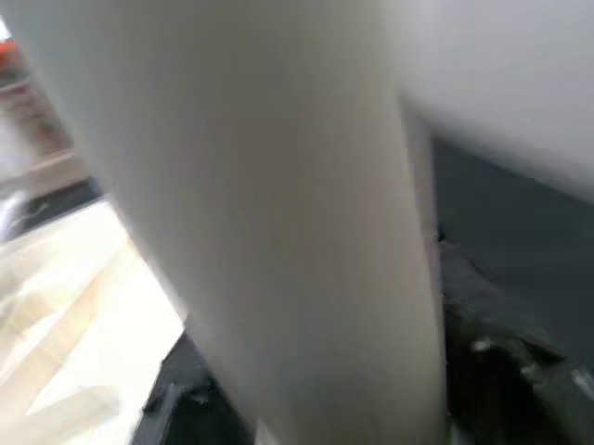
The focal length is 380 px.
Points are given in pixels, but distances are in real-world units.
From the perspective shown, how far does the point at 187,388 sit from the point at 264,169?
39 mm

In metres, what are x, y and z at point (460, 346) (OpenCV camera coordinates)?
(0.026, 0.021, 0.060)

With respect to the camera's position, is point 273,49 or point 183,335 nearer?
point 273,49

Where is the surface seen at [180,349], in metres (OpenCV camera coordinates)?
(-0.021, 0.024, 0.068)

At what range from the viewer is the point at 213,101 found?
0.045 m

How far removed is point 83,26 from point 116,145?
14 millimetres

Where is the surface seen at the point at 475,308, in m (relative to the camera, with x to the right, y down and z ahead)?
(0.029, 0.015, 0.060)

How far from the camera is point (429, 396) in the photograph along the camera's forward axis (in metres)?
0.061

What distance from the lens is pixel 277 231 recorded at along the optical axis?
5.3 centimetres

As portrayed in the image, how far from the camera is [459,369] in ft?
0.201

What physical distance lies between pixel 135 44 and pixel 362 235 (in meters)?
0.039

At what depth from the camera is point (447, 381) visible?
0.063 meters

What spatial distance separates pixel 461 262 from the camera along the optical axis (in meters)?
0.069

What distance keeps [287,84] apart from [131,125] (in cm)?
2.0

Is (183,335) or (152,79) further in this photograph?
(183,335)

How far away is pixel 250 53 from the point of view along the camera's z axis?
4.4 centimetres

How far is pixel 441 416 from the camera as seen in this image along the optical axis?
6.3 cm

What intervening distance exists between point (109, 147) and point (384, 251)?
0.043 m

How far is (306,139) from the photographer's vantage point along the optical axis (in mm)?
49

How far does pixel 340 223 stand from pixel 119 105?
0.033 m
